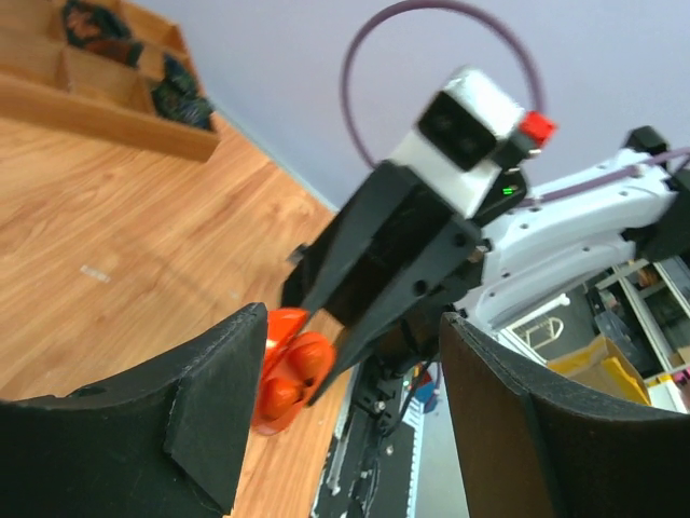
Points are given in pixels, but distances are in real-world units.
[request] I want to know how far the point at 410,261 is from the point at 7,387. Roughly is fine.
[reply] The point at 410,261 and the point at 7,387 are 306 millimeters apart.
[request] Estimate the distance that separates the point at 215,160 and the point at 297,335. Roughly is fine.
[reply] A straight line from the point at 215,160 to the point at 297,335 would be 492 millimeters long.
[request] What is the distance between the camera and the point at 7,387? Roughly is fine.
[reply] As far as I can tell, the point at 7,387 is 302 millimeters from the camera.
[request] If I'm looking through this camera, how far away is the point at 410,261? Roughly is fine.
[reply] The image puts the point at 410,261 at a depth of 225 millimeters.
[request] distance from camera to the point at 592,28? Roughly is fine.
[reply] The camera sees the point at 592,28 at a depth of 591 millimeters.
